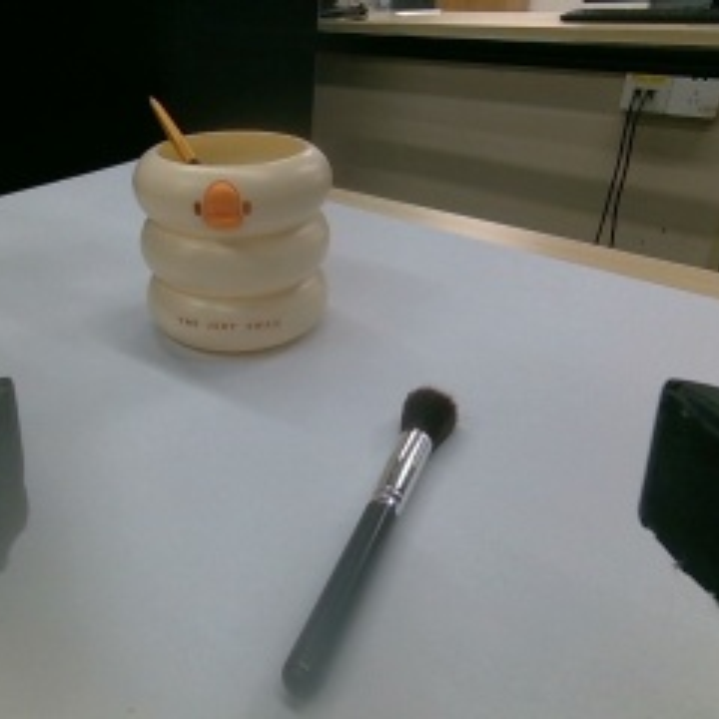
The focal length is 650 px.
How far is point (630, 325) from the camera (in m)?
0.367
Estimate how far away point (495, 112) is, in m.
1.517
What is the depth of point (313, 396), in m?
0.312
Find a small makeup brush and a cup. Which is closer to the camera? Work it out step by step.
Small makeup brush: at (426, 420), depth: about 27.4 cm
Cup: at (235, 241), depth: about 31.3 cm
Compare the depths: 27.4 < 31.3
Closer: small makeup brush
